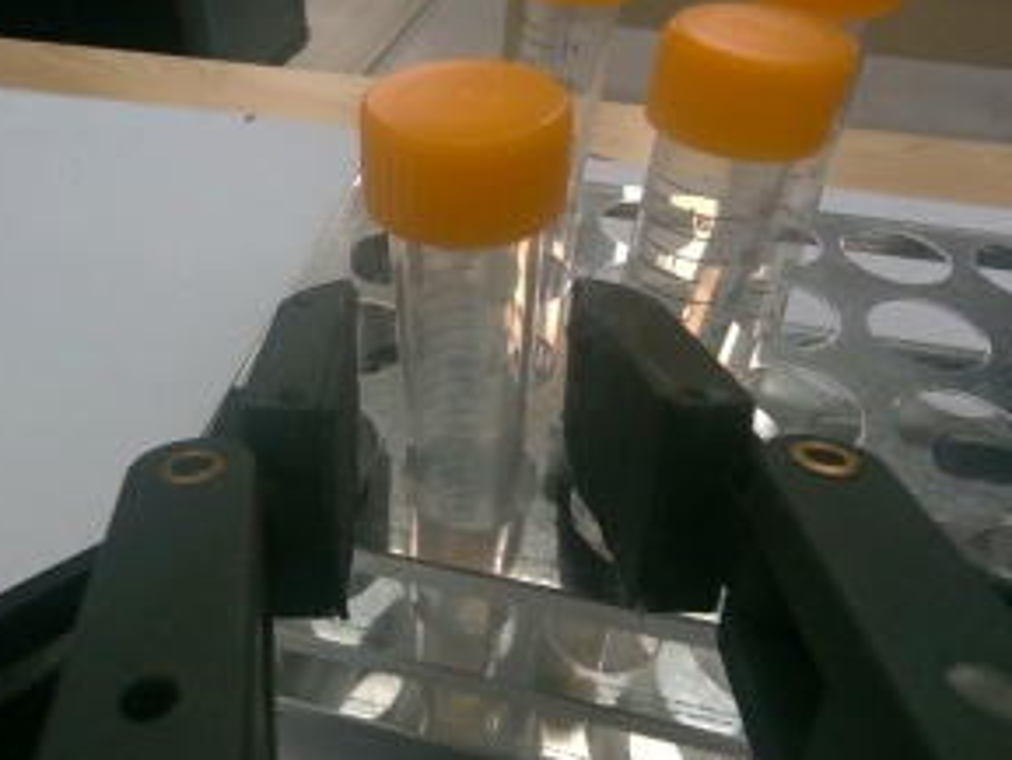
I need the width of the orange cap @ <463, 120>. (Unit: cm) around 1.9 cm
